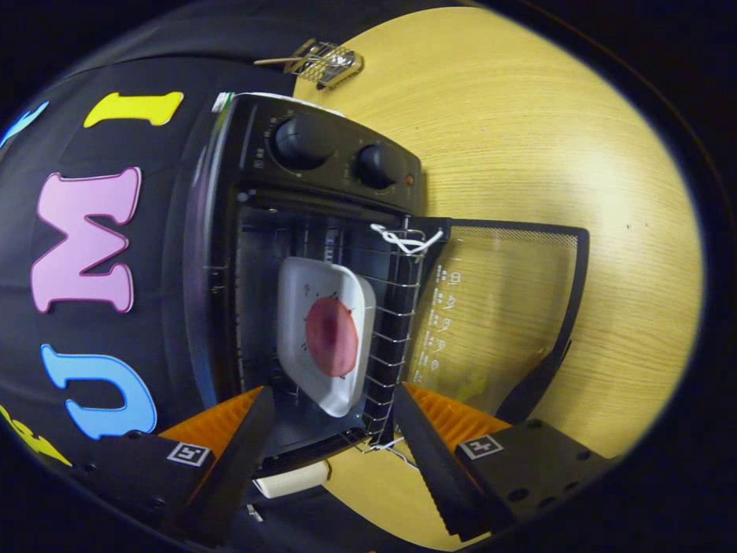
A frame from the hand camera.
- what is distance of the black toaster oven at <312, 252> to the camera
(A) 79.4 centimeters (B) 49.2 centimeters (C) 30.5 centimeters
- (C) 30.5 centimeters
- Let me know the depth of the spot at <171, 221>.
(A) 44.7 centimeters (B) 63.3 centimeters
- (A) 44.7 centimeters
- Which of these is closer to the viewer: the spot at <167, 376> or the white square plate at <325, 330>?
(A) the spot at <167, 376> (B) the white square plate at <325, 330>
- (B) the white square plate at <325, 330>
